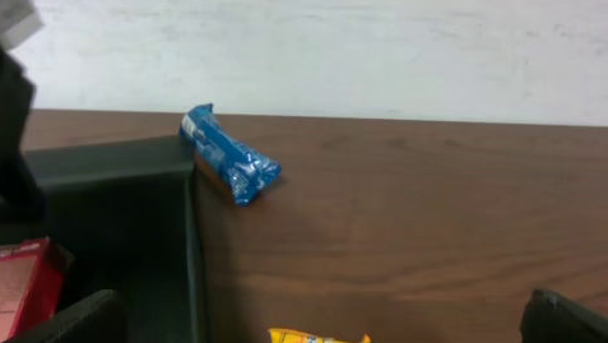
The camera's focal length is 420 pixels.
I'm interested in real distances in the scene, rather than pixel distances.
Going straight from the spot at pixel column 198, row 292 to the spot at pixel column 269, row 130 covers 305mm.
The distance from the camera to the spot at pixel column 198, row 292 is 310mm.
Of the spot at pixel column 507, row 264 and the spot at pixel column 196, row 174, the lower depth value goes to the spot at pixel column 507, row 264.
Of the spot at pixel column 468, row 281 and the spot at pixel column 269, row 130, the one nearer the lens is the spot at pixel column 468, row 281.
